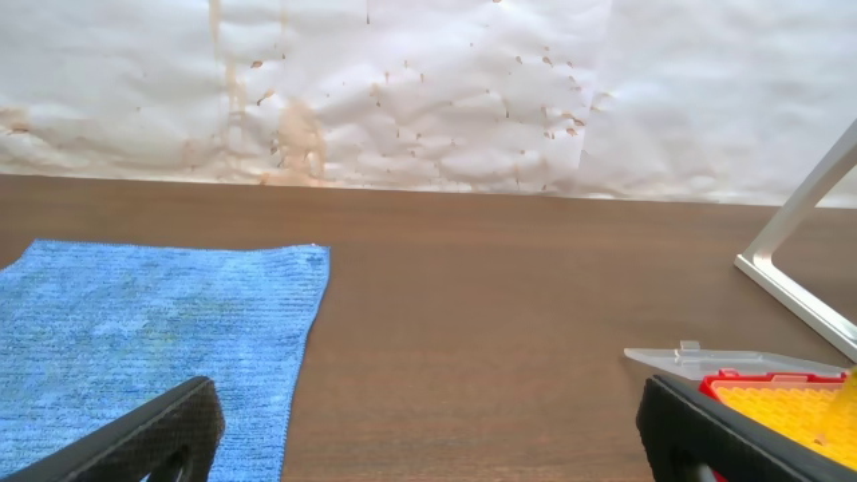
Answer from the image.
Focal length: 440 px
What direction, left or right, puts the gripper in line with the tip box at pixel (790, 400)?
Answer:
Right.
How far forward until the jaws are level with the cloth at pixel (147, 334) in centimeters?
Answer:
Approx. 18.5 cm.
Check: the cloth at pixel (147, 334) lies to the left of the end effector? Answer yes or no.
Answer:
Yes.
Forward gap along the gripper's axis between gripper tips and the tip box at pixel (790, 400) in centimeters?
Answer:
Approx. 14.0 cm.
